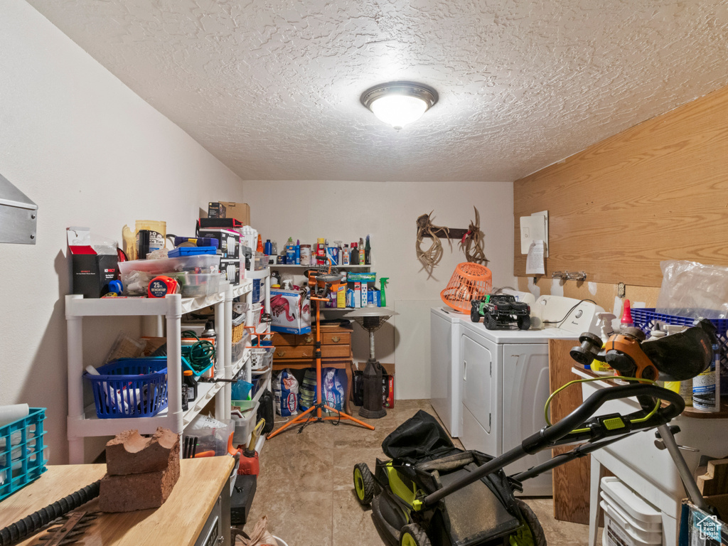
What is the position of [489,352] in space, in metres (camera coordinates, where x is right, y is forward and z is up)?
(0.80, 2.45, -0.51)

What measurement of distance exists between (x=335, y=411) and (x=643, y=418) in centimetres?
263

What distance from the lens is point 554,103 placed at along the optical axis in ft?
6.44

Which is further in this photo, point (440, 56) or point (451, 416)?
point (451, 416)

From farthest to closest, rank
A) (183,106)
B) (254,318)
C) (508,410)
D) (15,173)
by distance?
(254,318)
(508,410)
(183,106)
(15,173)

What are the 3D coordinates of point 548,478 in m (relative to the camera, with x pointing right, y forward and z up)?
(1.13, 2.35, -1.26)

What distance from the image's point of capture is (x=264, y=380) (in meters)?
3.14

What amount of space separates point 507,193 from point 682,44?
8.58ft

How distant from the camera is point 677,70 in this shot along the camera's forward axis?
1.60 meters

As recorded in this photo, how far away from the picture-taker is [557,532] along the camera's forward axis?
2.01 meters

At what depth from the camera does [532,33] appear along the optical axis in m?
1.35

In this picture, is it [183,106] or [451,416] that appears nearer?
[183,106]

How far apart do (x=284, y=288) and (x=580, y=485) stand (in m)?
2.62

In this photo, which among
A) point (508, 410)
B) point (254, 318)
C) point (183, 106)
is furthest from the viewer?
point (254, 318)

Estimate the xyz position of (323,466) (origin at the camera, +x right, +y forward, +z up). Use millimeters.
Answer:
(-277, 2652, -1338)

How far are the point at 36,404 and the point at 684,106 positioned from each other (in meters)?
3.08

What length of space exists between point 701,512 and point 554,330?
153 cm

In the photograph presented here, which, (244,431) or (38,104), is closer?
(38,104)

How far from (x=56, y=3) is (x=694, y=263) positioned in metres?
2.67

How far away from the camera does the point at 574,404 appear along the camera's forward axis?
2184mm

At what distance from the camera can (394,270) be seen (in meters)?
3.98

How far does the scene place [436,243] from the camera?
3.97m

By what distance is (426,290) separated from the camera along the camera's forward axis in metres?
4.01
